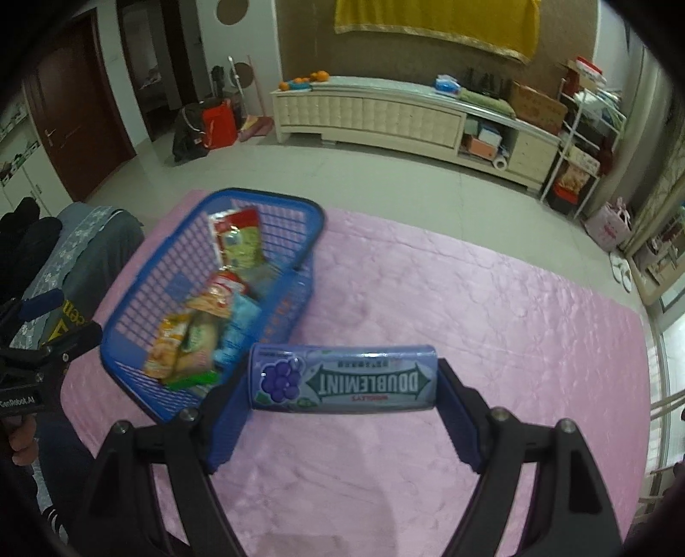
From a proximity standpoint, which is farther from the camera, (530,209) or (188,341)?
(530,209)

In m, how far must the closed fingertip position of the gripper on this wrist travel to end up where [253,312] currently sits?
0.189

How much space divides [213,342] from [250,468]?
155 mm

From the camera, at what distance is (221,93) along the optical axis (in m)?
1.370

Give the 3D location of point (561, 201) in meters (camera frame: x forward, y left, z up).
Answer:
(1.086, -1.294, 0.535)

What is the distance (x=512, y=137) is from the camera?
40.79 inches

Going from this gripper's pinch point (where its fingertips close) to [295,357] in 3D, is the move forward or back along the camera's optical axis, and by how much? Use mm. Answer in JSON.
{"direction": "back", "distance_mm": 27}

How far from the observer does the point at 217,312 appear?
27.4cm

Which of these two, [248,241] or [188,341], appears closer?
[188,341]

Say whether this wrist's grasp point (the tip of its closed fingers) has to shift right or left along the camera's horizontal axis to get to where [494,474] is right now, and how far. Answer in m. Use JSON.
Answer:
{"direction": "right", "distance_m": 0.036}

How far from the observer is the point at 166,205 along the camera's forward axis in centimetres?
124.6

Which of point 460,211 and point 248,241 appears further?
point 460,211

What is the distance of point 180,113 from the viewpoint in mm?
1231

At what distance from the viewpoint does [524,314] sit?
34.2cm

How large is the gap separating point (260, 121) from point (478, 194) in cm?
163.7

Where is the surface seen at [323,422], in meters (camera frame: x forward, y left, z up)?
(0.275, 0.022, -0.151)

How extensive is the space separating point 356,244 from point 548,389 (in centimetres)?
38.0

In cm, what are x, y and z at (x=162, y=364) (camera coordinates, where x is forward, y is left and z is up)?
(23.5, 20.3, -8.2)

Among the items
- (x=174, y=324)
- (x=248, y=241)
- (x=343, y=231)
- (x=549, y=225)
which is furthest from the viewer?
(x=549, y=225)

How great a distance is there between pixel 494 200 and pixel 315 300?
1.265 metres

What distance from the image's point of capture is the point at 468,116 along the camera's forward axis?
1.058m

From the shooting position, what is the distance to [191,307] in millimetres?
266

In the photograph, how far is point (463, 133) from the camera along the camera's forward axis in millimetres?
1170

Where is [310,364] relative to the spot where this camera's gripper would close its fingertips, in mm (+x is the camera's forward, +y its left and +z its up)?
(-28, 14, 8)

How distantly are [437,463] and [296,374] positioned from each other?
0.254 meters

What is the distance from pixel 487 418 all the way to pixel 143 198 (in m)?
2.020

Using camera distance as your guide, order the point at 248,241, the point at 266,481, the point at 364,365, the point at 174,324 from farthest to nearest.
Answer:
the point at 248,241 > the point at 174,324 > the point at 266,481 > the point at 364,365
